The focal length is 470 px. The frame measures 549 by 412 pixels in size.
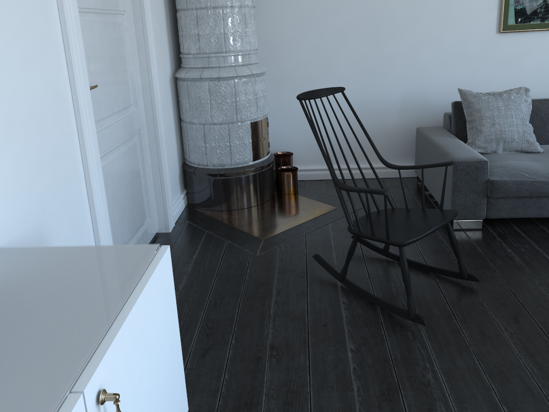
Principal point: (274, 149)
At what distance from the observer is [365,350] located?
2028mm

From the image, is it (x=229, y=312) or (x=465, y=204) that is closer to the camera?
(x=229, y=312)

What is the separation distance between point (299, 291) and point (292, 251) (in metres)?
0.46

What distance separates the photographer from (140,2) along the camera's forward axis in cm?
292

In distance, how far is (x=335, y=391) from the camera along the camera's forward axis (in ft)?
5.95

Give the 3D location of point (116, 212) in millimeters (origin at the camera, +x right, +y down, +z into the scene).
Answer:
(-864, 340, 2574)

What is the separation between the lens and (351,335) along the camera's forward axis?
2.13 meters

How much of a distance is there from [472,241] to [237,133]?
176cm

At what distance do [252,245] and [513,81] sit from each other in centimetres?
262

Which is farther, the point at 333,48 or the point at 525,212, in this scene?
the point at 333,48

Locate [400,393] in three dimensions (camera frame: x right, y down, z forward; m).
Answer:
(0.48, 0.92, 1.78)

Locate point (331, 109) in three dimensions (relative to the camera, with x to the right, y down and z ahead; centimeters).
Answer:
(49, -35, 410)

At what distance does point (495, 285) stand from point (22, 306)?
901 centimetres

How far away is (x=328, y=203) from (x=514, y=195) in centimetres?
130

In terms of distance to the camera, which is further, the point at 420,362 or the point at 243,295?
the point at 243,295

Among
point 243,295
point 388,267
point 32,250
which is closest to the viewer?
point 243,295

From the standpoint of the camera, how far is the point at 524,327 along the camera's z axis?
212cm

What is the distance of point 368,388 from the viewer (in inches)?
71.5

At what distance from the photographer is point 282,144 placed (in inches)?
166

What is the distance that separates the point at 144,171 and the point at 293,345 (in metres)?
1.53

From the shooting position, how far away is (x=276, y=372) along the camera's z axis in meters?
1.93

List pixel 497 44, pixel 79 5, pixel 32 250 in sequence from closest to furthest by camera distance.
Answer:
pixel 79 5
pixel 497 44
pixel 32 250

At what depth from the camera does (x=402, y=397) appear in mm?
1777
